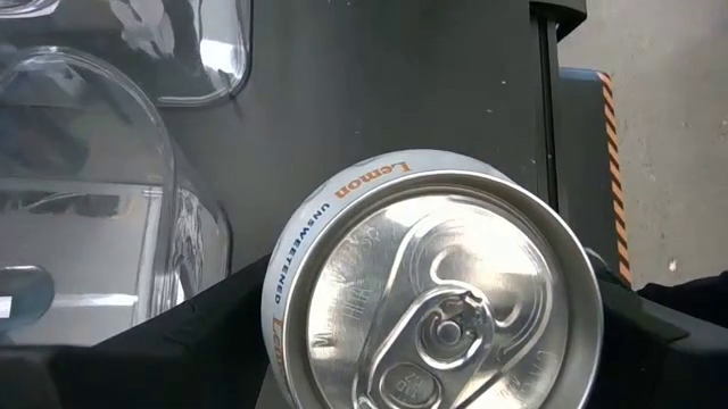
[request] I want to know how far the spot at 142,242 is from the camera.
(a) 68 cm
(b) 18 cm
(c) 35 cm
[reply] b
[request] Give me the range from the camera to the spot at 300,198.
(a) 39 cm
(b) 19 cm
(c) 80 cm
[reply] b
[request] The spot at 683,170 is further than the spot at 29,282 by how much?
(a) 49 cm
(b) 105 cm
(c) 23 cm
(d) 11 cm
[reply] b
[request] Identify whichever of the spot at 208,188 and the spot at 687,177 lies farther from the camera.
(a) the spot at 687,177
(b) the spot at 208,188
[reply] a
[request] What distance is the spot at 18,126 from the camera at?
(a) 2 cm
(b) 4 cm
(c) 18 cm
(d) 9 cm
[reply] c
